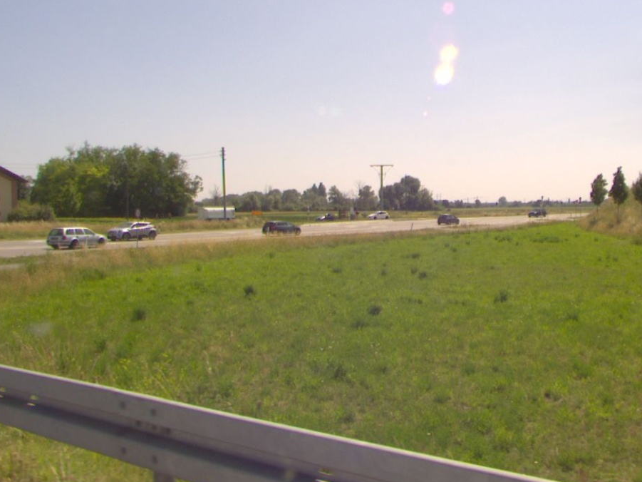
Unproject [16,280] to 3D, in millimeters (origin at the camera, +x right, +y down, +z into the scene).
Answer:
(-12804, 1594, 31238)

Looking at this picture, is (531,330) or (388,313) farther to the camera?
(388,313)

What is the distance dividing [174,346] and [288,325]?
3770mm

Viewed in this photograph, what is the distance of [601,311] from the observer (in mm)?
21528

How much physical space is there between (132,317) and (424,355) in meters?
10.8

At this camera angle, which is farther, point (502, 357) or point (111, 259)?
point (111, 259)

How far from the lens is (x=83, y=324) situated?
22.5 m

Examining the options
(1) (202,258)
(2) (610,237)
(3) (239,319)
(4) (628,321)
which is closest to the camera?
(4) (628,321)

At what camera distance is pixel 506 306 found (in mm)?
23424

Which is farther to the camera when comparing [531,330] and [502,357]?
[531,330]

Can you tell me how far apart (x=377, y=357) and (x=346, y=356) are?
1.07m

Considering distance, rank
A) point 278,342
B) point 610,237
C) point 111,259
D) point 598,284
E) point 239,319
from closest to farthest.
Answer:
point 278,342, point 239,319, point 598,284, point 111,259, point 610,237

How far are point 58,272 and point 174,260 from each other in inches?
392

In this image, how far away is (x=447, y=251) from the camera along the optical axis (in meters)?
50.8

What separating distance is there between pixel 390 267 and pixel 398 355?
22453 millimetres

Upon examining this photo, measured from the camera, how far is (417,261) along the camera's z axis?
42.3 metres

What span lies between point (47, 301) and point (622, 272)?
85.7ft

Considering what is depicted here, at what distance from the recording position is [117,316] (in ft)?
76.1

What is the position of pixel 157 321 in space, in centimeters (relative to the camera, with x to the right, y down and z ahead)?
(-504, 239, 2256)

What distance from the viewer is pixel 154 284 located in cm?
3219

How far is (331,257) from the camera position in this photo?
4533 cm

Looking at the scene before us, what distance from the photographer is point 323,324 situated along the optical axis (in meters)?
20.6

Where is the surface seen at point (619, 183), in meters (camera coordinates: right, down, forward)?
(32.75, -6.00, 73.61)
